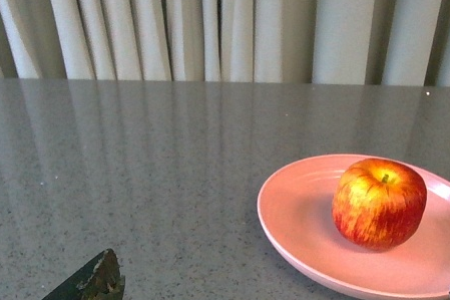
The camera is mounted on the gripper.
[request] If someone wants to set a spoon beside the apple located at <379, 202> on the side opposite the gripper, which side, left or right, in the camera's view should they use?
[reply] right
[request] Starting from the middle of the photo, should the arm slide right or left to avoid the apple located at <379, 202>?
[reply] left
